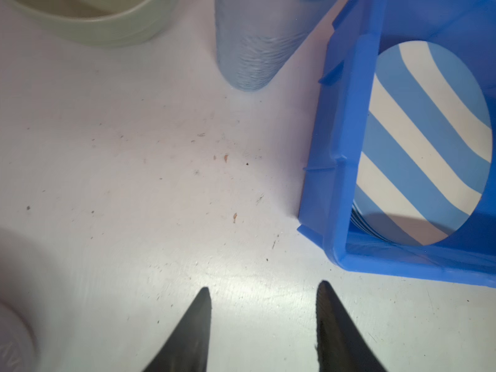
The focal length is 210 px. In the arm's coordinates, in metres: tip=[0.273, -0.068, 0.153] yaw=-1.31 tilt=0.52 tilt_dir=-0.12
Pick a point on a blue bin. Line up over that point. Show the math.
Blue bin: pixel (494, 33)
Going straight down, the gripper lands at: (222, 232)
Error right in the picture ≈ 0.263 m
Error up in the picture ≈ 0.191 m
Picture right, in the arm's axes = (cos(yaw), sin(yaw)) = (cos(-1.31), sin(-1.31)) = (0.258, -0.966)
Picture up, in the arm's axes = (-sin(yaw), cos(yaw)) = (0.966, 0.258)
Move = error right * picture right + error up * picture up = 0.263 * (0.258, -0.966) + 0.191 * (0.966, 0.258) = (0.252, -0.205) m
Target = tip + move = (0.273, -0.068) + (0.252, -0.205) = (0.525, -0.273) m
Distance to move = sqrt(0.252^2 + (-0.205)^2) = 0.325 m
Lined up before the move (within 0.02 m)? 0.325 >= 0.02, so no
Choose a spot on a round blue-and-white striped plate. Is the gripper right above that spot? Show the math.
Round blue-and-white striped plate: pixel (426, 151)
Going straight down, the gripper lands at: (222, 232)
Error right in the picture ≈ 0.221 m
Error up in the picture ≈ 0.084 m
Picture right, in the arm's axes = (cos(yaw), sin(yaw)) = (cos(-1.31), sin(-1.31)) = (0.258, -0.966)
Picture up, in the arm's axes = (-sin(yaw), cos(yaw)) = (0.966, 0.258)
Move = error right * picture right + error up * picture up = 0.221 * (0.258, -0.966) + 0.084 * (0.966, 0.258) = (0.138, -0.192) m
Target = tip + move = (0.273, -0.068) + (0.138, -0.192) = (0.411, -0.260) m
Distance to move = sqrt(0.138^2 + (-0.192)^2) = 0.236 m
Lined up (within 0.02 m)? 0.236 >= 0.02, so no
